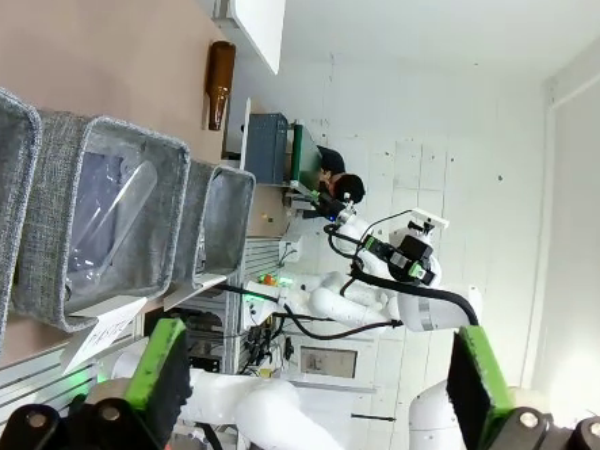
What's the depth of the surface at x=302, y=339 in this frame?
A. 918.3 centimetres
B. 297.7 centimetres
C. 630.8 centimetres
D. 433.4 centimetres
B
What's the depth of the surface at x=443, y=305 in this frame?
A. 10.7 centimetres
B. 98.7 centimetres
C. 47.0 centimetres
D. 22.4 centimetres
B
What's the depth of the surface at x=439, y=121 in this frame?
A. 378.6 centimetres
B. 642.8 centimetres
A
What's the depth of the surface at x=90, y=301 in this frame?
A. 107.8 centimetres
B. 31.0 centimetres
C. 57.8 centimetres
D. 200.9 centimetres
C
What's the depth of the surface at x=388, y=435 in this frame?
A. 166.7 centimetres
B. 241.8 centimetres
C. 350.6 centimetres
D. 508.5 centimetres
C
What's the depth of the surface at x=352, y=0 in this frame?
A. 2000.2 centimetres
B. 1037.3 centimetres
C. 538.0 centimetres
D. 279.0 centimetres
D
